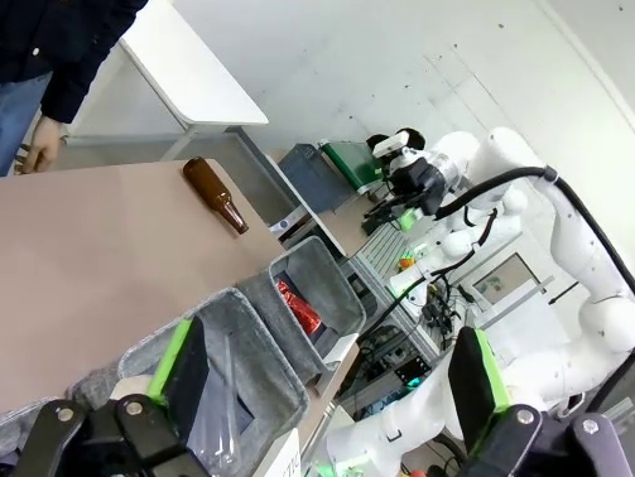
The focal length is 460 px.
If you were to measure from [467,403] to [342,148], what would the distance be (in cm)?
207.3

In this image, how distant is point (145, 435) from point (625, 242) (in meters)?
3.837

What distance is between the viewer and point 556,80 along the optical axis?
2904 millimetres

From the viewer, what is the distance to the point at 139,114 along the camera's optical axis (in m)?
2.350

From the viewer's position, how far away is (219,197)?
94.7 cm

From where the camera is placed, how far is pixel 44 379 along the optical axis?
1.439 feet

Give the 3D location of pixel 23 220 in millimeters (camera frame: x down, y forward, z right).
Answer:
(-22, 543, -406)

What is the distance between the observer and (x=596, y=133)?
2.903 m

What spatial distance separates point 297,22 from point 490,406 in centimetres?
302.1

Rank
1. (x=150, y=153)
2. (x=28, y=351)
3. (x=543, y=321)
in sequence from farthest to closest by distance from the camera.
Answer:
(x=150, y=153), (x=543, y=321), (x=28, y=351)

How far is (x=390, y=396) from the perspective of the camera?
6.978ft

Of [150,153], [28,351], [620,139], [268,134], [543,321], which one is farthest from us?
[268,134]

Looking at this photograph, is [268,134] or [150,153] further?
[268,134]

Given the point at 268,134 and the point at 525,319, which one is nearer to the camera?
the point at 525,319

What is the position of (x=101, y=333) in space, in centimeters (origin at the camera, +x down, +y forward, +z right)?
(12.7, 54.7, -28.2)

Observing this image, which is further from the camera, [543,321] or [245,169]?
[245,169]

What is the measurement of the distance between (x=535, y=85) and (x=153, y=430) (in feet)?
11.492

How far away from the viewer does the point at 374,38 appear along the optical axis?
321.7cm

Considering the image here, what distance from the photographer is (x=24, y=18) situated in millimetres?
456

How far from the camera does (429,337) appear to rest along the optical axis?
1994mm

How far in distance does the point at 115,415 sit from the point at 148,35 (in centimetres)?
147.8

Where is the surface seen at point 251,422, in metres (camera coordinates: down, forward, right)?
(0.283, 0.662, -0.099)

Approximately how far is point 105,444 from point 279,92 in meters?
3.649
